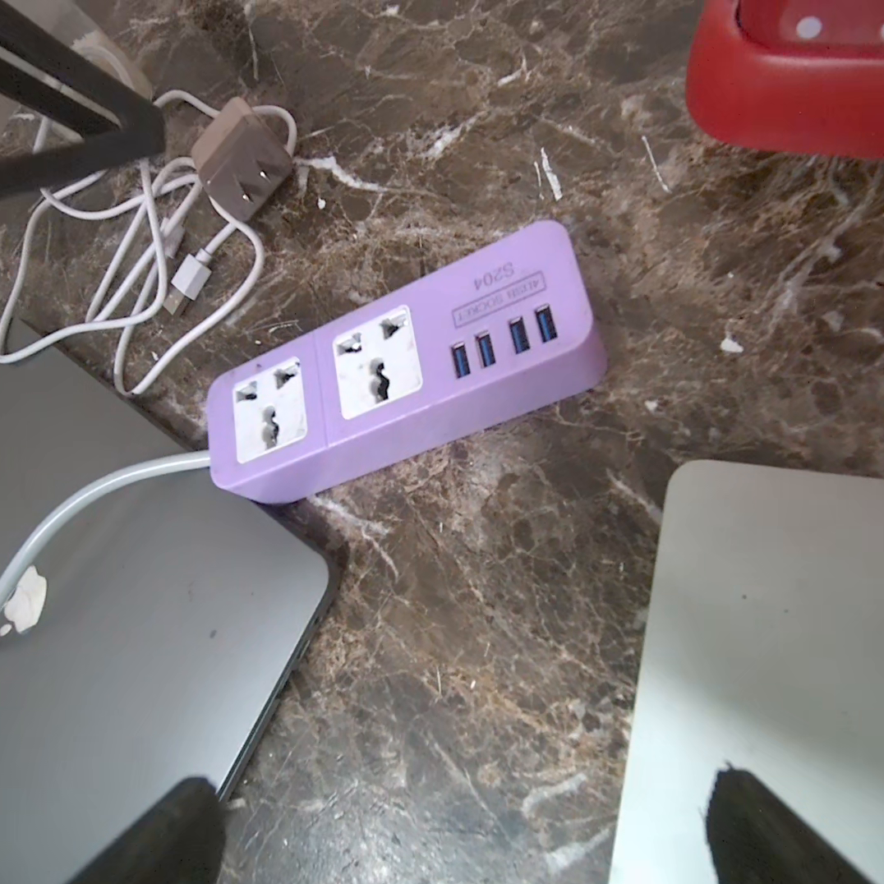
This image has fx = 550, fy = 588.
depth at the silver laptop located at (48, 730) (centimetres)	25.4
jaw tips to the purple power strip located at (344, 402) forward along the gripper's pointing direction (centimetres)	13.6
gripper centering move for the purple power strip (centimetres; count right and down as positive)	(-4.7, -2.2)
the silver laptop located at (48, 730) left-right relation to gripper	left
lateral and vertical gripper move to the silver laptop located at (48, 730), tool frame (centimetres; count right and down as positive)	(-19.4, 11.9)
